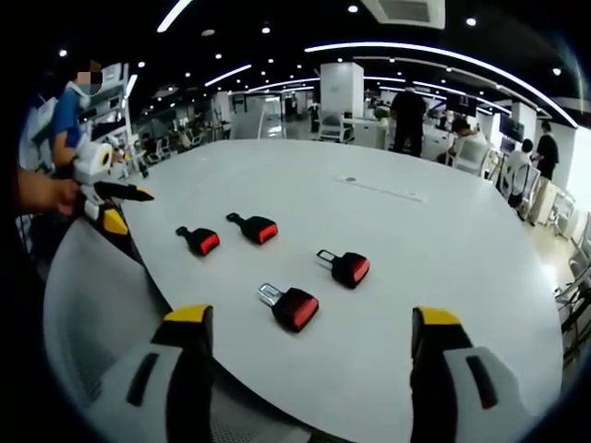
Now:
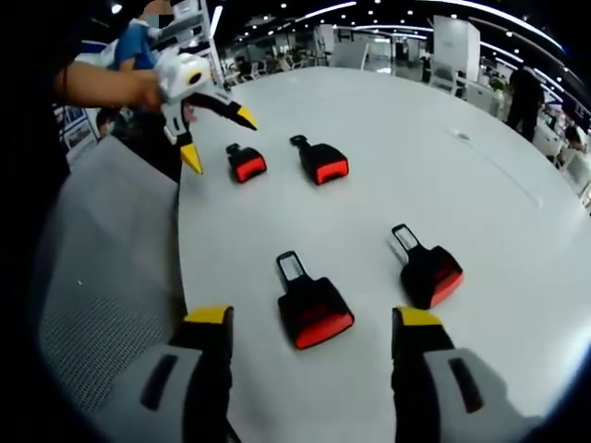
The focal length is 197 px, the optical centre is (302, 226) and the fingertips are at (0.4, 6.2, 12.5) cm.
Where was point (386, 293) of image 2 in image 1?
[326, 288]
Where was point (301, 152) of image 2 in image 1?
[239, 225]
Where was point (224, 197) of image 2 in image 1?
[195, 268]
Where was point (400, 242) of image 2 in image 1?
[324, 259]
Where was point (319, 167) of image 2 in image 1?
[260, 232]
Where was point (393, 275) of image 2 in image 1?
[327, 277]
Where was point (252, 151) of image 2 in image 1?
[205, 231]
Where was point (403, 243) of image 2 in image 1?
[326, 259]
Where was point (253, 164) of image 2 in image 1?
[210, 240]
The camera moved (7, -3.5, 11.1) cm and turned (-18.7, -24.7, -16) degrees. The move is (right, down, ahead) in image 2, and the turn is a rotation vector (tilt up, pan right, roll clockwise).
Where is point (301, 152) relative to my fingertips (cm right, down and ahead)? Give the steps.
Match in image 1: (239, 225)
Lens distortion: too large to triangulate
Depth by eye ≈ 27.8 cm
Right of the camera ≈ -0.2 cm
Down from the camera ≈ -11.0 cm
From the fingertips = (right, down, depth) - fingertips = (-0.2, -11.0, 27.8) - (0.4, 6.2, 12.5) = (-0.6, -17.2, 15.3) cm
Is that point where the fingertips would close? no
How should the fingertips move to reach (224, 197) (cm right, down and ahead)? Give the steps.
Match in image 1: (195, 268)
Lens distortion: too large to triangulate
Depth by eye ≈ 27.5 cm
Right of the camera ≈ -11.6 cm
Down from the camera ≈ -4.5 cm
From the fingertips = (right, down, depth) - fingertips = (-11.6, -4.5, 27.5) - (0.4, 6.2, 12.5) = (-12.0, -10.7, 15.0) cm
Is that point where the fingertips would close? no
